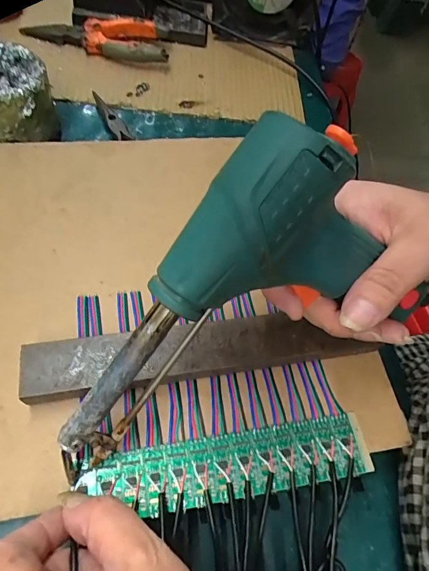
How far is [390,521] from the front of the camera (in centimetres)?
23.9

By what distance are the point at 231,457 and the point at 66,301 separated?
0.454 feet

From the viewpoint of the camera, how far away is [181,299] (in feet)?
0.503

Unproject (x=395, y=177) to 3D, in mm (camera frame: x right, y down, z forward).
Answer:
(813, -484, 1734)

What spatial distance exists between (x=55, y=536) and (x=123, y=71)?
434 millimetres

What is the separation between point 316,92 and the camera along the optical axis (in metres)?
0.440

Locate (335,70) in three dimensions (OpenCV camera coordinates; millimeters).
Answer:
(338, -604, 1083)

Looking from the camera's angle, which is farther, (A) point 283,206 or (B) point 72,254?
(B) point 72,254

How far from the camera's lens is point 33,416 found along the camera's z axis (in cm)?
21.0

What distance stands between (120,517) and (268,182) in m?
0.149

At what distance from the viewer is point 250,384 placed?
9.15 inches

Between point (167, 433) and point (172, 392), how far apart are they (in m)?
0.022

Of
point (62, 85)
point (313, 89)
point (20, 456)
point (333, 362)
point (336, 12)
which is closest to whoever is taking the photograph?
point (20, 456)

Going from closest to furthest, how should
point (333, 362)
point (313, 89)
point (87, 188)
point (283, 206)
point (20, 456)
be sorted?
point (283, 206) < point (20, 456) < point (333, 362) < point (87, 188) < point (313, 89)

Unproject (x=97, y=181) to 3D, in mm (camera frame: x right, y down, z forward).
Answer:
(-91, -81, 301)

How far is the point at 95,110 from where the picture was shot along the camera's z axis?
1.272 ft

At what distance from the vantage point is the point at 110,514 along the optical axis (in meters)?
0.163

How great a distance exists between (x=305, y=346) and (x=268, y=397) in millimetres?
38

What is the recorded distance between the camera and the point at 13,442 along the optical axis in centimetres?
20.4

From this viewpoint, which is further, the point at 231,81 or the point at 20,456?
the point at 231,81

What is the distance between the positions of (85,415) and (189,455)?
66 millimetres

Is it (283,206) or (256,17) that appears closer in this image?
(283,206)

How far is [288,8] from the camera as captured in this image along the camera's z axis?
18.16 inches
